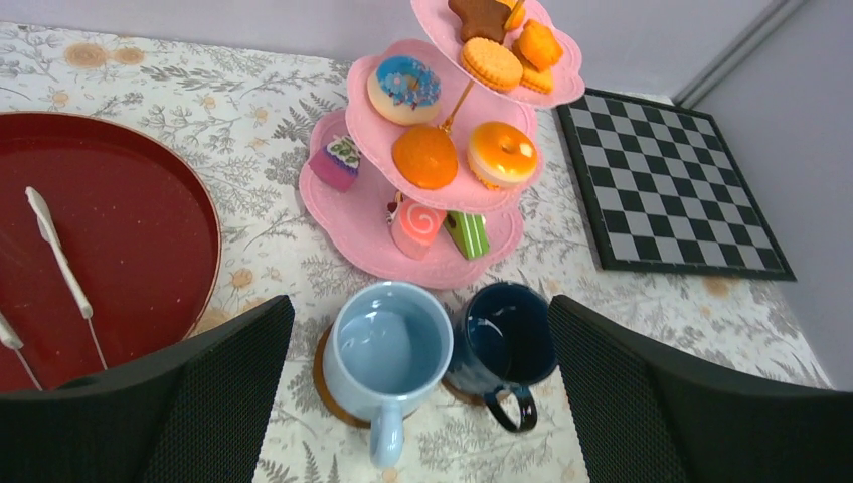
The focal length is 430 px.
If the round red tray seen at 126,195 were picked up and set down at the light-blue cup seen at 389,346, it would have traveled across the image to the right.
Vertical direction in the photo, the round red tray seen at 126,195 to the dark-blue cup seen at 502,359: down.
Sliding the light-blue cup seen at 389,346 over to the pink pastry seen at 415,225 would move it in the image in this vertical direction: up.
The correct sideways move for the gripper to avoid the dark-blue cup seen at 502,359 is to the left.
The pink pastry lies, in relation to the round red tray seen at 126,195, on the right side of it in the image.
